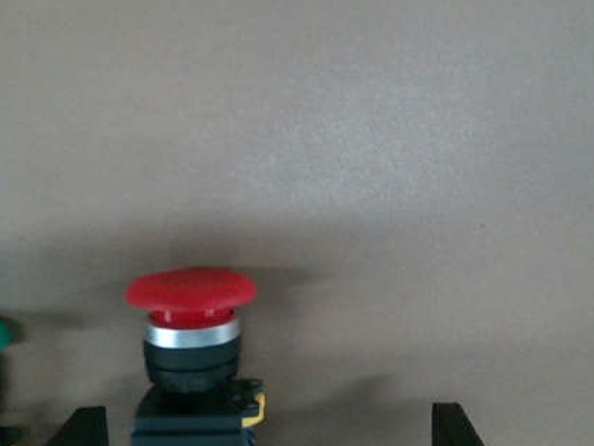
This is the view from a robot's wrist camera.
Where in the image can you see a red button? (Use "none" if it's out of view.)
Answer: (190, 346)
